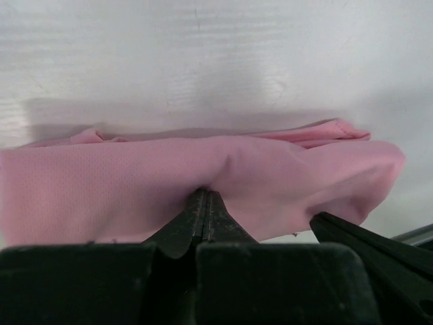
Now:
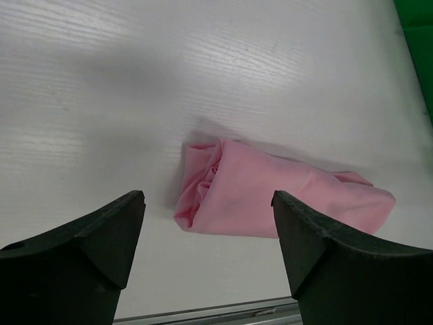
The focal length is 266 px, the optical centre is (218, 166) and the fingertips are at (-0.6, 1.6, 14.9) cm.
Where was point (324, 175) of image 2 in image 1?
[261, 145]
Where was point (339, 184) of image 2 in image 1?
[294, 155]
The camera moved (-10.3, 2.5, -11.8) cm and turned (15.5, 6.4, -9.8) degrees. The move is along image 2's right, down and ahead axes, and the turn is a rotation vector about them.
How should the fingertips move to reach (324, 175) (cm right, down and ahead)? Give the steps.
Match in image 1: (261, 145)
Lens distortion: small
Without the rotation = (261, 145) rotated by (-15.5, -6.4, 9.8) degrees = (228, 222)
Shift in x = 228 − 324 = -96 px
Pixels from centre = 228 − 218 = 10 px
Depth = (focal length × move right − pixels from centre × move ahead) ÷ shift = (266 × (-10.3) − 10 × (-11.8)) ÷ (-96) = (-2739.8 − (-118)) ÷ (-96) = -2621.8 ÷ (-96) = 27.3 cm
Right of the camera = (x − centre x) × depth ÷ focal length = (324 − 218) × 27.3 ÷ 266 = 10.9 cm
Down from the camera = (y − centre y) × depth ÷ focal length = (175 − 166) × 27.3 ÷ 266 = 0.9 cm
From the fingertips = (right, down, depth) − fingertips = (10.9, 0.9, 27.3) − (-0.6, 1.6, 14.9) = (11.5, -0.7, 12.4) cm
Is that point where the fingertips would close? no
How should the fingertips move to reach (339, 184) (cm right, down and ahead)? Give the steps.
Match in image 1: (294, 155)
Lens distortion: small
Without the rotation = (294, 155) rotated by (-15.5, -6.4, 9.8) degrees = (259, 238)
Shift in x = 259 − 339 = -80 px
Pixels from centre = 259 − 218 = 41 px
Depth = (focal length × move right − pixels from centre × move ahead) ÷ shift = (266 × (-10.3) − 41 × (-11.8)) ÷ (-80) = (-2739.8 − (-483.8)) ÷ (-80) = -2256 ÷ (-80) = 28.2 cm
Right of the camera ≈ 13.0 cm
Down from the camera ≈ 1.9 cm
From the fingertips = (right, down, depth) − fingertips = (13.0, 1.9, 28.2) − (-0.6, 1.6, 14.9) = (13.6, 0.3, 13.3) cm
Is that point where the fingertips would close? no
